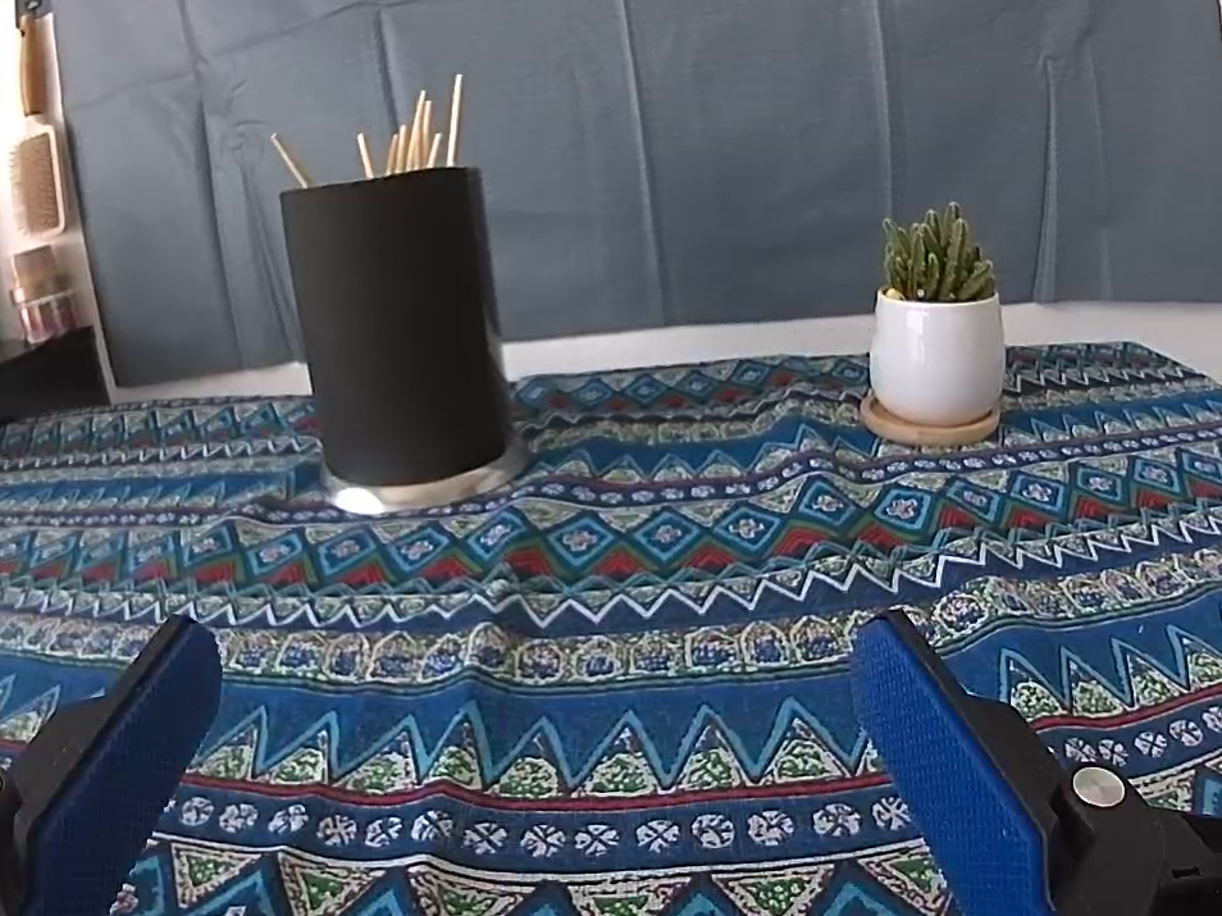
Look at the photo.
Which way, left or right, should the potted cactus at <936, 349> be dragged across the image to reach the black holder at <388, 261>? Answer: left
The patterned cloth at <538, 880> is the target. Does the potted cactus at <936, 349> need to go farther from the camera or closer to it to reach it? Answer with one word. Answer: closer
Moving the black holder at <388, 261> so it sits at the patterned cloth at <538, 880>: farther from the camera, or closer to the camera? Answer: closer
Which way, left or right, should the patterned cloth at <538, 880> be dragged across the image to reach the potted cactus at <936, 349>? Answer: right
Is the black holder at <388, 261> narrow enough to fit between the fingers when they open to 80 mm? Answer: nope
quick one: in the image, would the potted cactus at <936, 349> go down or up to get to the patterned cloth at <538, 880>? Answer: down
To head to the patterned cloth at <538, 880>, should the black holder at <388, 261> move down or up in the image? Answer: down
